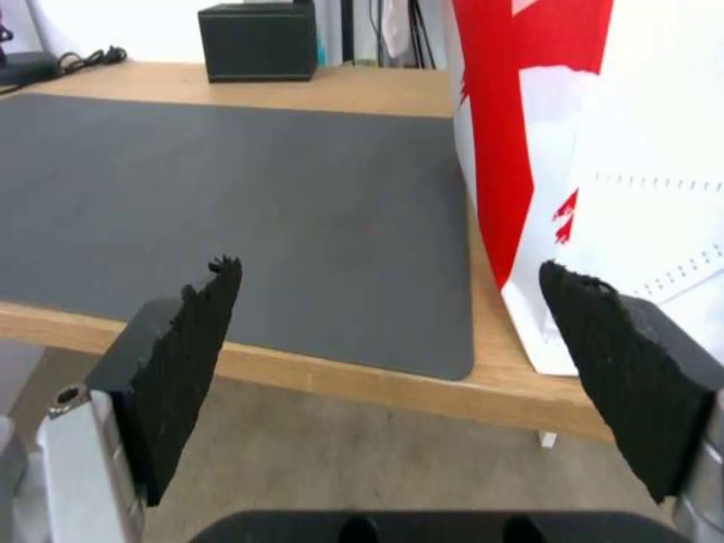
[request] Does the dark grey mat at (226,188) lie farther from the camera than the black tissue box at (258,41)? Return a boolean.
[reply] false
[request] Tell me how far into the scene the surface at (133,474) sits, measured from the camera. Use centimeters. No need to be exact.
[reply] 8 cm
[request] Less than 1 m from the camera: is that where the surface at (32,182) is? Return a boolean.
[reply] true
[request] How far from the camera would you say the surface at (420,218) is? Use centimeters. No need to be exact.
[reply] 37 cm
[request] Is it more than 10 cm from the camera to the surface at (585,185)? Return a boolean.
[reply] true
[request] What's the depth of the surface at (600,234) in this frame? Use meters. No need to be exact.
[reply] 0.20 m
